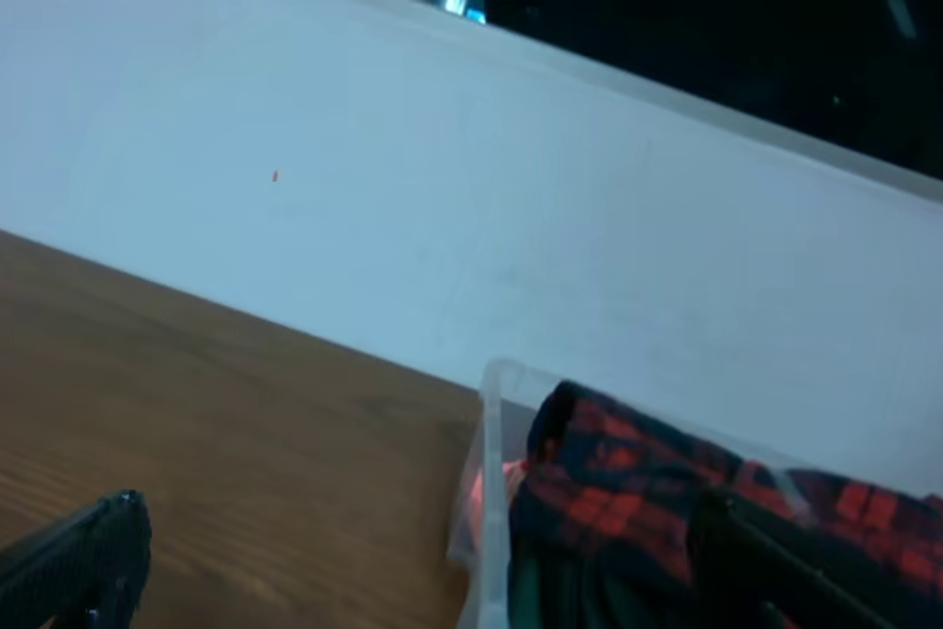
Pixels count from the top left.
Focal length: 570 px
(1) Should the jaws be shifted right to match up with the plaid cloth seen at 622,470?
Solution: yes
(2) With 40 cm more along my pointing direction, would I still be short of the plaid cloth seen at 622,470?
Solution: no
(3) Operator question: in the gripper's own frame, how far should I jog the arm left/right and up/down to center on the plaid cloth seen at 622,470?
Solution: 12.4 cm to the right, then 15.1 cm down
